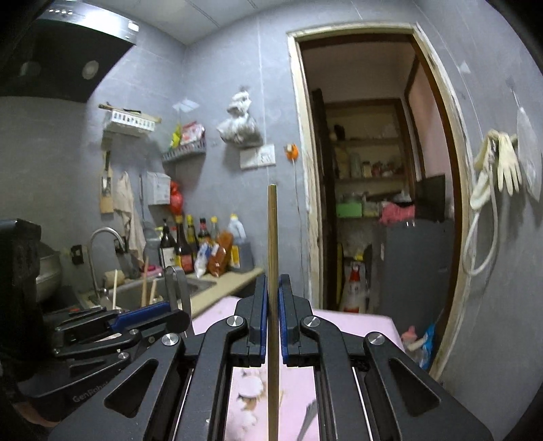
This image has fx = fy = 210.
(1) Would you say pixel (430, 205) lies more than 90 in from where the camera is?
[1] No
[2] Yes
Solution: 1
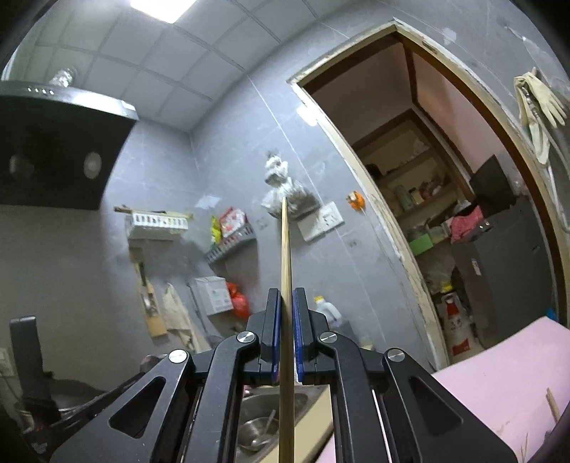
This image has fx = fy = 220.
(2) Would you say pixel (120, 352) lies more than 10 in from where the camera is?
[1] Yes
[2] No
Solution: 1
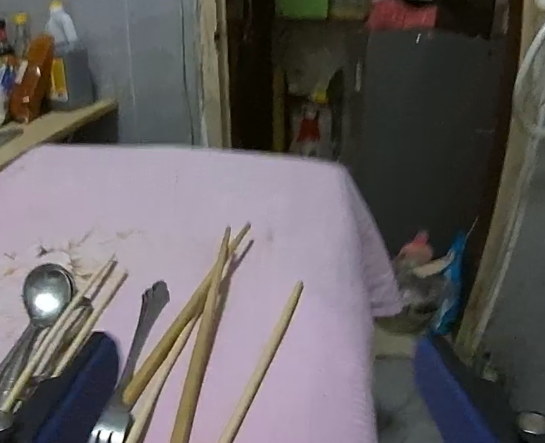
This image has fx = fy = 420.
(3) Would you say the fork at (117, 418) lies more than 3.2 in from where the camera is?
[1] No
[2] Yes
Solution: 2
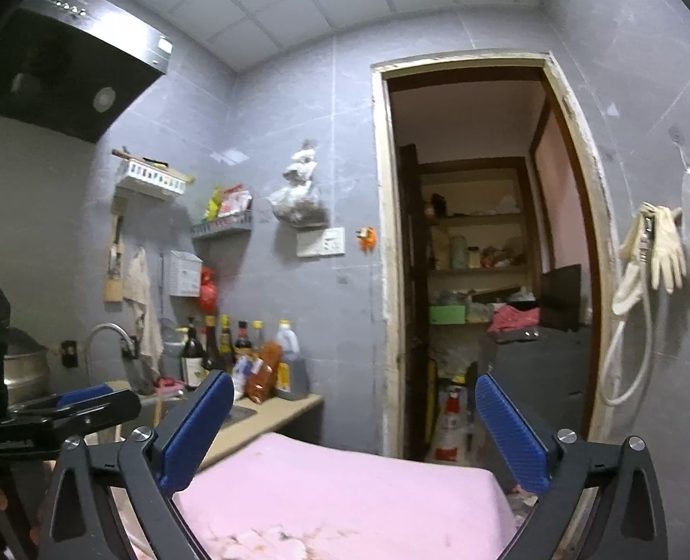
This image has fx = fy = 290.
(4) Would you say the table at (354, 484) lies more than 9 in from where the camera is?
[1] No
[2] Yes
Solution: 2
